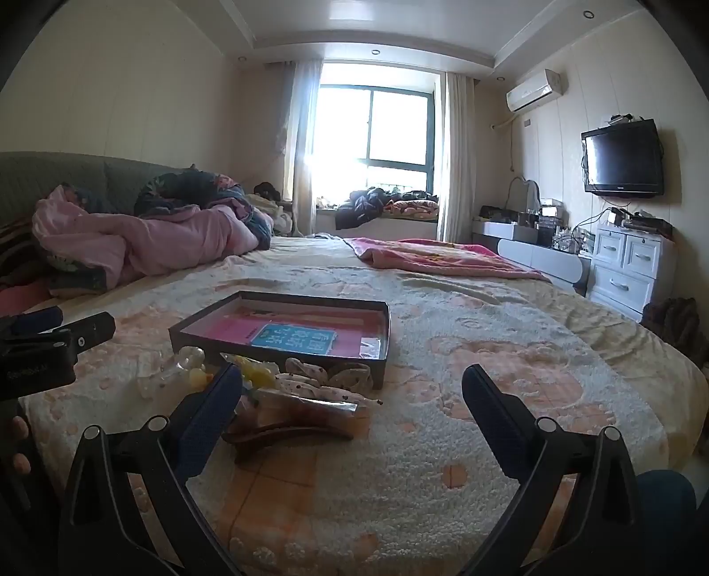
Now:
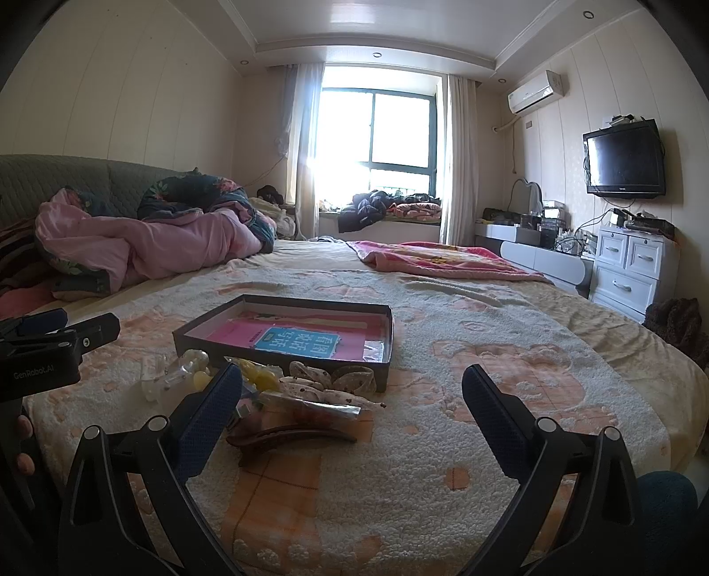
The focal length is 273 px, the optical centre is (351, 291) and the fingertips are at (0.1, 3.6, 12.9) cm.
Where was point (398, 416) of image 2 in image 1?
[395, 413]
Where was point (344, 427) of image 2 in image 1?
[340, 424]
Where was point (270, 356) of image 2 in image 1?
[266, 353]
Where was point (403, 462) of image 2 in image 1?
[399, 459]
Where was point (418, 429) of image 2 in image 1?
[415, 426]
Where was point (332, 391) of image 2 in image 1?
[328, 388]
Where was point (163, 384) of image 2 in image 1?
[159, 381]
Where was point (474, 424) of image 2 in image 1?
[472, 422]
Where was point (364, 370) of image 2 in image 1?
[360, 367]
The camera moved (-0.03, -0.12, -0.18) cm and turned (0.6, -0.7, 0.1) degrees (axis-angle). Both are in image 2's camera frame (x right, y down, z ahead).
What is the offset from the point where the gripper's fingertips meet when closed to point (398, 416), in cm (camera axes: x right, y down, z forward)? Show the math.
Match in image 1: (395, 413)
Lens distortion: small
With the camera's turn undone = (395, 413) rotated by (-0.6, 0.7, -0.1) degrees = (399, 417)
Shift in x = 399 - 398 = 1 px, too small to triangulate
Depth by eye ≈ 24.8 cm
Right of the camera ≈ 4.7 cm
Down from the camera ≈ 12.4 cm
Offset = (right, down, depth) - fingertips = (4.7, 12.4, 24.8) - (0.1, 3.6, 12.9) = (4.6, 8.8, 11.9) cm
Would the fingertips close on that exact spot? no
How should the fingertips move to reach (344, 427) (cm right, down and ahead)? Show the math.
Match in image 1: (340, 424)
Lens distortion: small
With the camera's turn undone = (340, 424) rotated by (-0.6, 0.7, -0.1) degrees = (344, 428)
Shift in y = 428 - 427 = 1 px, too small to triangulate
Depth by eye ≈ 21.6 cm
Right of the camera ≈ -0.7 cm
Down from the camera ≈ 11.9 cm
Offset = (right, down, depth) - fingertips = (-0.7, 11.9, 21.6) - (0.1, 3.6, 12.9) = (-0.8, 8.3, 8.7) cm
Would the fingertips close on that exact spot? no
